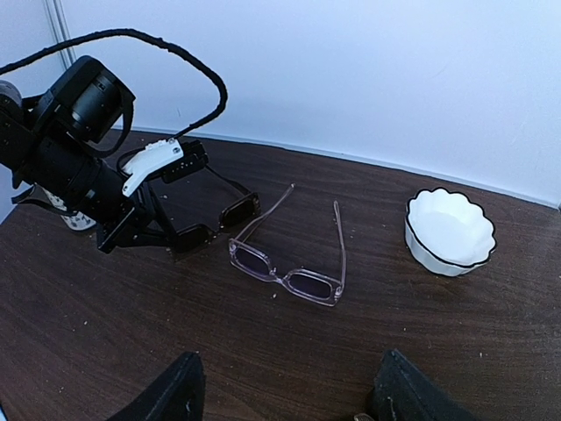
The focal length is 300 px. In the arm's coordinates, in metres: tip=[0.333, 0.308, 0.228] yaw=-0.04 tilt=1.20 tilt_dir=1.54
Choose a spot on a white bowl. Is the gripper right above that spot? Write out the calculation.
White bowl: at (449, 231)
Going straight down, the gripper lands at: (294, 418)
Error right in the image ≈ 0.234 m
Error up in the image ≈ 0.225 m
Image right, in the arm's axes = (cos(yaw), sin(yaw)) = (cos(-0.04), sin(-0.04)) = (0.999, -0.040)
Image up, in the arm's axes = (-sin(yaw), cos(yaw)) = (0.040, 0.999)
Move = error right × image right + error up × image up = 0.234 × (0.999, -0.040) + 0.225 × (0.040, 0.999) = (0.243, 0.215) m
Goal = tip + move = (0.333, 0.308) + (0.243, 0.215) = (0.576, 0.523) m
Length of the move = √(0.243² + 0.215²) = 0.324 m
Lined up (within 0.02 m)? 0.324 ≥ 0.02, so no
